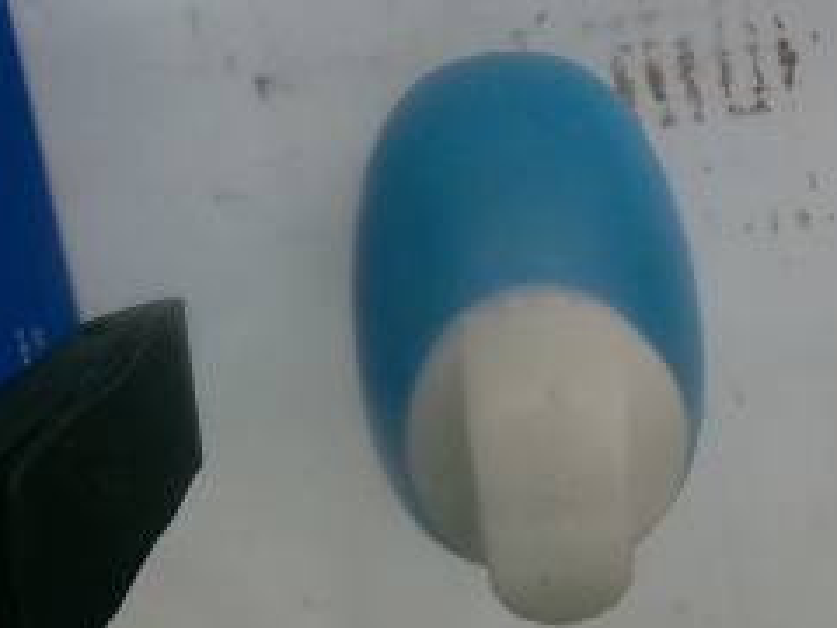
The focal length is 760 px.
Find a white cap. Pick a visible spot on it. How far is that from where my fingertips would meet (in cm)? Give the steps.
Where the fingertips would meet: at (521, 330), depth ≈ 11.4 cm
White cap: at (545, 444), depth ≈ 7.9 cm
Ahead = object depth − fingertip depth = 7.9 − 11.4 = -3.5 cm
Right of the fingertips ≈ 0.0 cm
Down from the fingertips ≈ 1.0 cm
Total distance = √(ahead² + right² + down²) = √((-3.5)² + 0.0² + 1.0²) = 3.6 cm
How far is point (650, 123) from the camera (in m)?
0.264
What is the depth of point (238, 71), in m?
0.264
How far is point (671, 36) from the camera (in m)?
0.259
